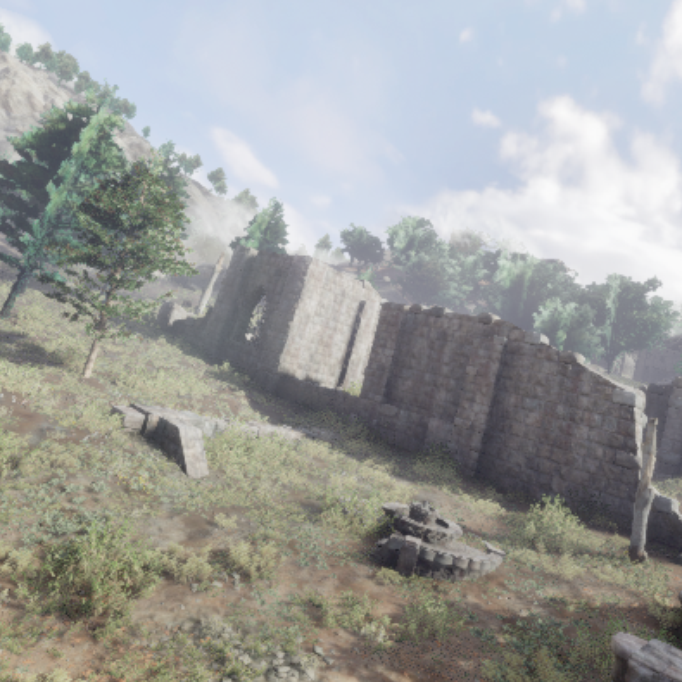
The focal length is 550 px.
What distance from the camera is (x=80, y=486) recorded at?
12.7 metres

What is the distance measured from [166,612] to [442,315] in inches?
621

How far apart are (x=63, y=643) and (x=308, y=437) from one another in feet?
42.6

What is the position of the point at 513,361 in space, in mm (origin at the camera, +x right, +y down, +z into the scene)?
(6503, 738, 20215)

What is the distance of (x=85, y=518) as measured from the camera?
1169 cm

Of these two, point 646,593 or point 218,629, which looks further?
point 646,593

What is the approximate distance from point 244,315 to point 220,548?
19.3m

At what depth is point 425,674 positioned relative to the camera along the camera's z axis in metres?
9.21

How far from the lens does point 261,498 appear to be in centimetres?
1461

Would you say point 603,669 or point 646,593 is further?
point 646,593

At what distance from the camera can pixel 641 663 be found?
7.24m

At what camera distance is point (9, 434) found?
497 inches

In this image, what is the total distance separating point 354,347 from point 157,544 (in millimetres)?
20465

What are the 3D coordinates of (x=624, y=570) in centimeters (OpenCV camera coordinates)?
(697, 556, 1355)

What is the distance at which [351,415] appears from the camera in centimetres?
2416

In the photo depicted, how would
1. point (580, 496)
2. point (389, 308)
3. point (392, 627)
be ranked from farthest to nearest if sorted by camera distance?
point (389, 308)
point (580, 496)
point (392, 627)

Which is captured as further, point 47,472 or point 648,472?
point 648,472

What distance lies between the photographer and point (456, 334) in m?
22.1

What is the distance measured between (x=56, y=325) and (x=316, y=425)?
13.6m

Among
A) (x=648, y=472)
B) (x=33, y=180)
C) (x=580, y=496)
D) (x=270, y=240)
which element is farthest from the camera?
(x=270, y=240)

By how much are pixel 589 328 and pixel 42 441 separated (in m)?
42.3

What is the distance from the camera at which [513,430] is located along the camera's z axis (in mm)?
19734

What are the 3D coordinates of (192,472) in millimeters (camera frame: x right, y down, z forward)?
(-3741, 3314, 15344)
